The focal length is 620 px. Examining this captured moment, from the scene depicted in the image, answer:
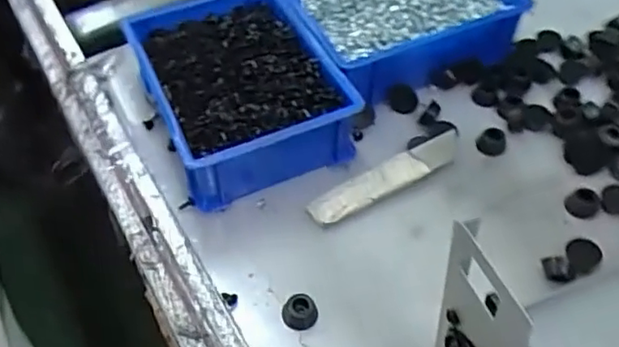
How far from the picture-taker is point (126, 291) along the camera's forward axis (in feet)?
4.77

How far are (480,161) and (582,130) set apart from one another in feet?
0.30

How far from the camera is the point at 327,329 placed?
0.44 m

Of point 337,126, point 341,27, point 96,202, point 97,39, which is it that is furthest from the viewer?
point 96,202

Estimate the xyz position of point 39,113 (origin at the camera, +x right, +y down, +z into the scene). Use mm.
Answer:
(-497, -110, 1131)

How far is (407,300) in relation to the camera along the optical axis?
0.45 metres

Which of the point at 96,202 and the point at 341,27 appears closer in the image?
the point at 341,27

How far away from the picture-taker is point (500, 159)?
0.53 m

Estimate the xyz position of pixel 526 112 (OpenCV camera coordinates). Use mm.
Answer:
(187, -53, 544)

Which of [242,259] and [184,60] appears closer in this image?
[242,259]

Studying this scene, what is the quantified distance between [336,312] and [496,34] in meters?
0.30

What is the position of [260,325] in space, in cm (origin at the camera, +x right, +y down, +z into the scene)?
(-3.4, 10.7, 43.7)

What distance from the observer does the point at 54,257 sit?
1.42 m

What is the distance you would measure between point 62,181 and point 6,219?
0.556 feet

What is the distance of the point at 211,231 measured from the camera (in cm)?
48.6

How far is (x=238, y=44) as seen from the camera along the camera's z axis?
53.9 centimetres

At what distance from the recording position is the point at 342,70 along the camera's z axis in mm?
507

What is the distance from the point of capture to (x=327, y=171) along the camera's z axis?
20.18 inches

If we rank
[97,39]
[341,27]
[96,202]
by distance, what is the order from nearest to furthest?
1. [341,27]
2. [97,39]
3. [96,202]

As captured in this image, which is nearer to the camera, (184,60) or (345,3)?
(184,60)

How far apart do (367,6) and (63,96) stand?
0.967 ft

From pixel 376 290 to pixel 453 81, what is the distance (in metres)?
0.23

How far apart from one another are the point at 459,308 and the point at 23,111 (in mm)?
1031
